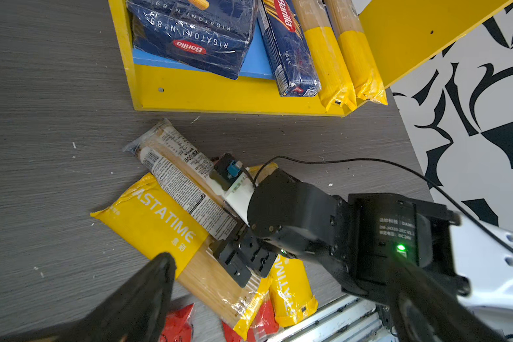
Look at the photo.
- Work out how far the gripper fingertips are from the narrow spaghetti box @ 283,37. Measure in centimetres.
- roughly 33.6 centimeters
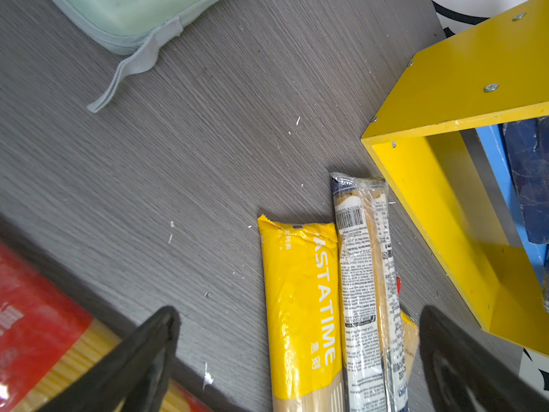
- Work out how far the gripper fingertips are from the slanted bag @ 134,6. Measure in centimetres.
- roughly 19.7 centimeters
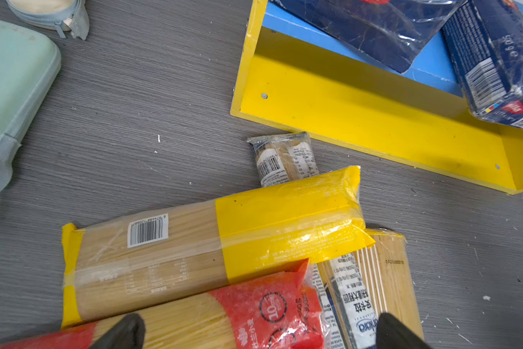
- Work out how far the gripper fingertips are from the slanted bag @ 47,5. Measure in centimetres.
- roughly 39.9 centimeters
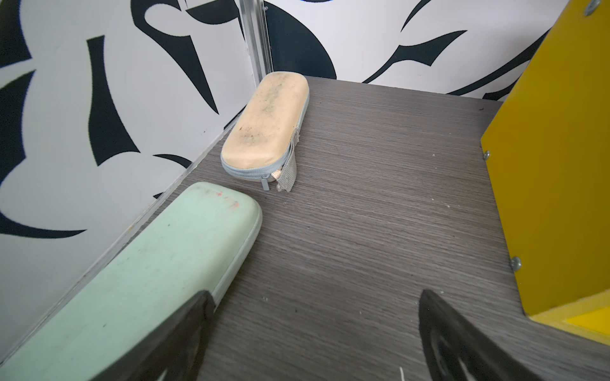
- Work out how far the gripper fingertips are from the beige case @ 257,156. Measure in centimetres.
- roughly 14.6 centimeters
